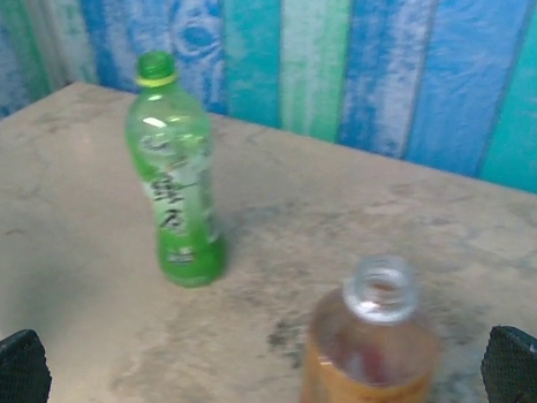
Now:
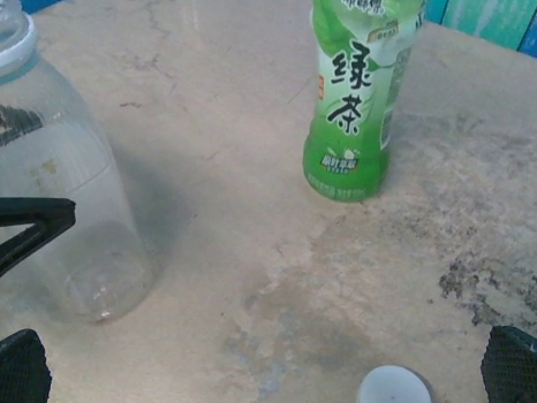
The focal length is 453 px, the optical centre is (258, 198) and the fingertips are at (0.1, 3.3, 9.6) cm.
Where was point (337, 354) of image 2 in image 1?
out of view
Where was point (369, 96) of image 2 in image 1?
[186, 206]
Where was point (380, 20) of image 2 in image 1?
[172, 157]
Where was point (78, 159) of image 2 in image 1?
out of view
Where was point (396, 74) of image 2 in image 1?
[203, 187]
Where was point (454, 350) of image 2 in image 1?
[278, 391]
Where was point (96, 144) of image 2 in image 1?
out of view
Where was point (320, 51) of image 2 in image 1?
[141, 180]
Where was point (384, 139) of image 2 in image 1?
[211, 234]
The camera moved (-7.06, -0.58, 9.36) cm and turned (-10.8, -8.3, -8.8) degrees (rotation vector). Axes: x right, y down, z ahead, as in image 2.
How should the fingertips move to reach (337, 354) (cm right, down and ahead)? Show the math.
Same point in image 1: out of view, so can't triangulate
Depth ≈ 27.6 cm
Right of the camera = (x - centre x) × depth / focal length = (337 - 258) × 27.6 / 453 = 4.8 cm
Down from the camera = (y - centre y) × depth / focal length = (354 - 198) × 27.6 / 453 = 9.5 cm
From the fingertips = (right, down, depth) - fingertips = (4.8, 9.5, 27.6) - (0.1, 3.3, 9.6) = (4.7, 6.2, 18.0) cm
Between the fingers? no
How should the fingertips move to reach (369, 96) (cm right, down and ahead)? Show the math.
Same point in image 1: (186, 206)
Lens distortion: small
Corrected for the turn = (186, 206) rotated by (10.8, 8.3, 8.8) degrees = (258, 114)
Parallax in x = 258 - 369 = -111 px
Pixels from centre = 258 - 258 = 0 px
Depth = (focal length × move right - pixels from centre × move ahead) / parallax = (453 × (-7.06) - 0 × 9.36) / (-111) = (-3198.18 - 0) / (-111) = -3198.18 / (-111) = 28.8 cm
Right of the camera = (x - centre x) × depth / focal length = (369 - 258) × 28.8 / 453 = 7.1 cm
Down from the camera = (y - centre y) × depth / focal length = (96 - 198) × 28.8 / 453 = -6.5 cm
From the fingertips = (right, down, depth) - fingertips = (7.1, -6.5, 28.8) - (0.1, 3.3, 9.6) = (7.0, -9.8, 19.2) cm
Between the fingers? no
